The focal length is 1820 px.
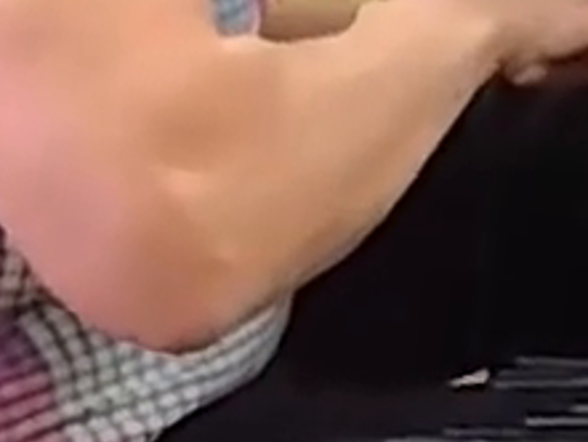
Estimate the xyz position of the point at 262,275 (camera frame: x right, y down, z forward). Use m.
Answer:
(-0.010, 0.017, 0.583)

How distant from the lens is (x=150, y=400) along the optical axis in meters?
0.772

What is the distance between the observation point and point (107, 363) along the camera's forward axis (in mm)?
768

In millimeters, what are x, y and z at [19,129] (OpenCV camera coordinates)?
(-87, -29, 578)

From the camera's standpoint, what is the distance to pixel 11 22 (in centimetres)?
56.8

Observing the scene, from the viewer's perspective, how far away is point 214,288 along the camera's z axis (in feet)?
1.896

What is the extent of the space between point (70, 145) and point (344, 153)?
0.093 metres

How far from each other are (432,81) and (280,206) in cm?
11.1

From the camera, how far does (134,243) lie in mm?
578

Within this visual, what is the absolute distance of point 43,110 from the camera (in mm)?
574

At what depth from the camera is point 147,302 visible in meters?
0.580

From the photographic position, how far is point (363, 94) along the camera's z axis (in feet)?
2.081

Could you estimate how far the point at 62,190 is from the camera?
580 mm

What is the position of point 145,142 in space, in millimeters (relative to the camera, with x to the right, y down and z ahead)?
(-47, -25, 572)
